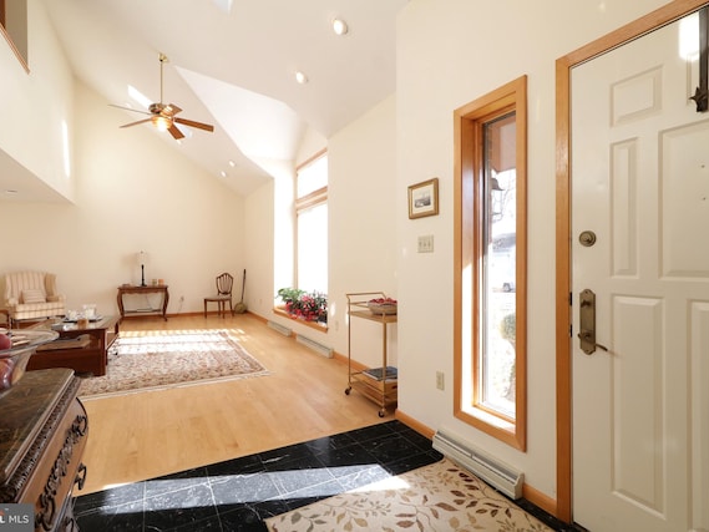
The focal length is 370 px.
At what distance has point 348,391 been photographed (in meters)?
3.33

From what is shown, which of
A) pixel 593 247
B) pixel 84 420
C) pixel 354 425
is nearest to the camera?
pixel 84 420

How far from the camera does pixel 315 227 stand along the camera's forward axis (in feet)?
19.7

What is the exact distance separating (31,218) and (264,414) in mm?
6691

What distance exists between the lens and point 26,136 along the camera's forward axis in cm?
393

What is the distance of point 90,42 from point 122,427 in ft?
17.4

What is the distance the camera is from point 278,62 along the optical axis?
3.65 metres

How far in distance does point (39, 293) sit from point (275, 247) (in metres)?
4.10

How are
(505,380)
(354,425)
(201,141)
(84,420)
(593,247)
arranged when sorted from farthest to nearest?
(201,141) > (354,425) > (505,380) > (593,247) > (84,420)

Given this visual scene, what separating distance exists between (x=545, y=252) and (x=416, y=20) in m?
1.85

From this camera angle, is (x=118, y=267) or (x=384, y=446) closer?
(x=384, y=446)

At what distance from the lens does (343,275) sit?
442 centimetres

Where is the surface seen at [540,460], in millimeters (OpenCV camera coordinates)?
(888, 932, 1814)

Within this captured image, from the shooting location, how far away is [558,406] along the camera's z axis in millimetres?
1723

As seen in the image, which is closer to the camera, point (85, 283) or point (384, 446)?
point (384, 446)

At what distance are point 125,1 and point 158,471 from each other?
4.47 metres

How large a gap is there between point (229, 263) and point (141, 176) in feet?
8.20

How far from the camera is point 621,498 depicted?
1.53m

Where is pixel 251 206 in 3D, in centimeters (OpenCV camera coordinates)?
(-227, -131, 815)

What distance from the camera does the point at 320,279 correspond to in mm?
5876

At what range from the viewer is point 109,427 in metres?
2.64

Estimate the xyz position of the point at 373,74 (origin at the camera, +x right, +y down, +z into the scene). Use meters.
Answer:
(0.16, -1.70, 3.33)

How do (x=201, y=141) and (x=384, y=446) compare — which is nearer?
(x=384, y=446)
